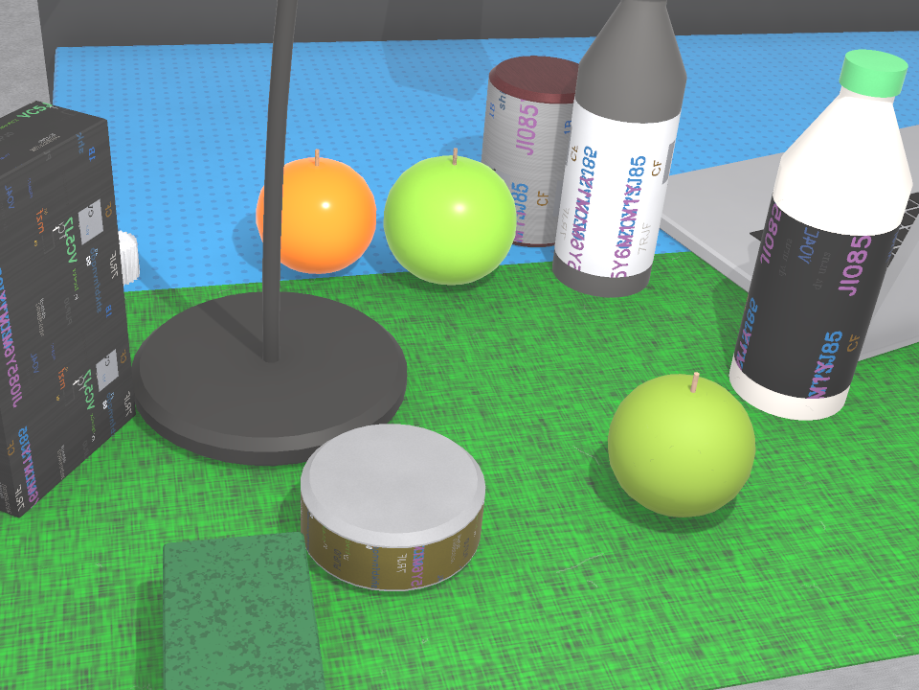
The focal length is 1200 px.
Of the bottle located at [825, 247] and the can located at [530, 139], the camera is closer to the bottle.
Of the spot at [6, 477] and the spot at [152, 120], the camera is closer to the spot at [6, 477].
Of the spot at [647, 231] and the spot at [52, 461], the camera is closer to the spot at [52, 461].
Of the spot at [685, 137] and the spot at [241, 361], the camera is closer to the spot at [241, 361].
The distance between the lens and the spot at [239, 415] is 0.605 m.
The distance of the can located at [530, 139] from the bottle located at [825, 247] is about 0.225 m.
